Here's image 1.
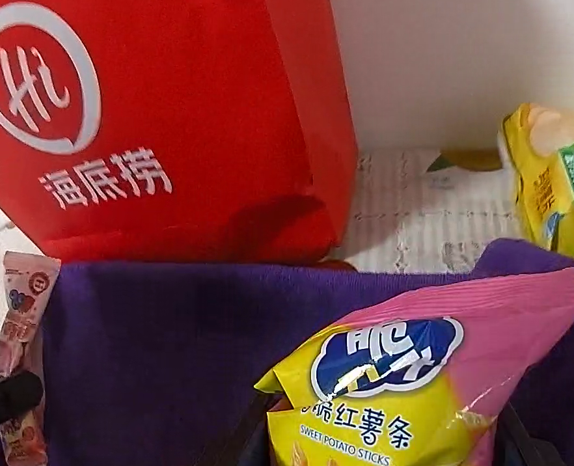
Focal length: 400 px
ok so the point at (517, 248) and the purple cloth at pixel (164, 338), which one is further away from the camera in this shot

purple cloth at pixel (164, 338)

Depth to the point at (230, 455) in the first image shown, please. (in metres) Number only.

0.080

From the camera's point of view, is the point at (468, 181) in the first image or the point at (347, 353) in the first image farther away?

point at (468, 181) in the first image

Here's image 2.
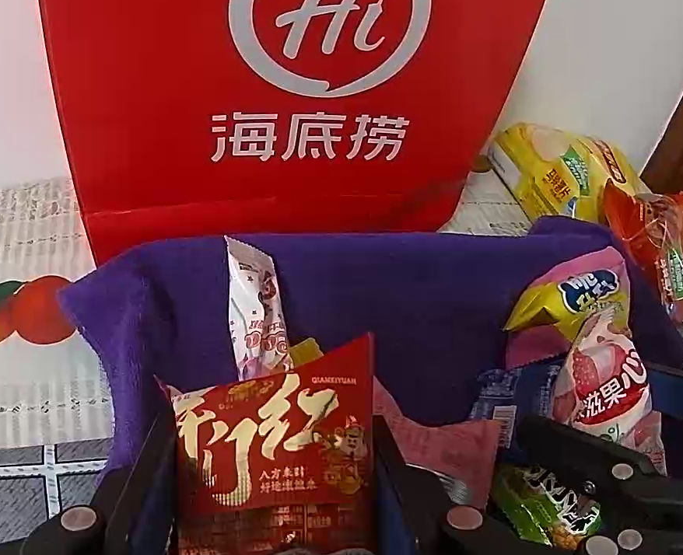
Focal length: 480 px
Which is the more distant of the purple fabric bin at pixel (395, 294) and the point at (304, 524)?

purple fabric bin at pixel (395, 294)

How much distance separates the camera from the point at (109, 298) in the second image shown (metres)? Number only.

0.199

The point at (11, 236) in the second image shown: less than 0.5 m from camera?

yes

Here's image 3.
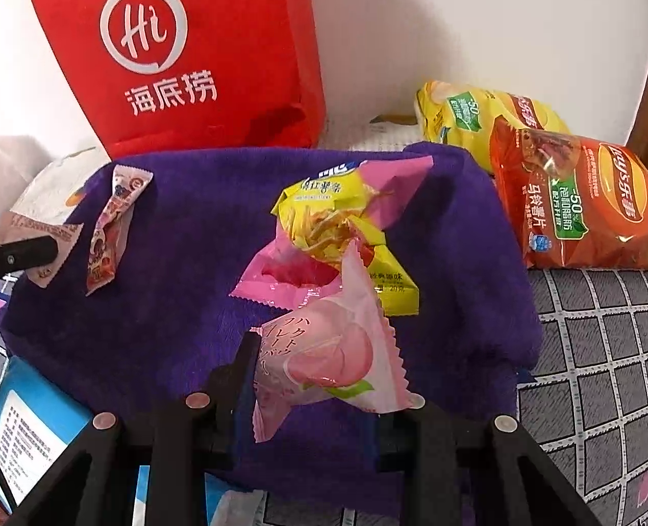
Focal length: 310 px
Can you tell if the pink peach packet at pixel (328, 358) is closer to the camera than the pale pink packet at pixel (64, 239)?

yes

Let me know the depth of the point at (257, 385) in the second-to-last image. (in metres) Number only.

0.100

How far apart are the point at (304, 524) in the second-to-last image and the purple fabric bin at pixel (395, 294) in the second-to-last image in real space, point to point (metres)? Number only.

0.190

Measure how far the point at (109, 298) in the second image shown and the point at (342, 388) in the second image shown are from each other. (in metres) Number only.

0.146

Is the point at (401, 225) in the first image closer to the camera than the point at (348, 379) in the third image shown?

no

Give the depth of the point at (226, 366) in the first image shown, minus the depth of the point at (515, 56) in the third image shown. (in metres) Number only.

-0.055

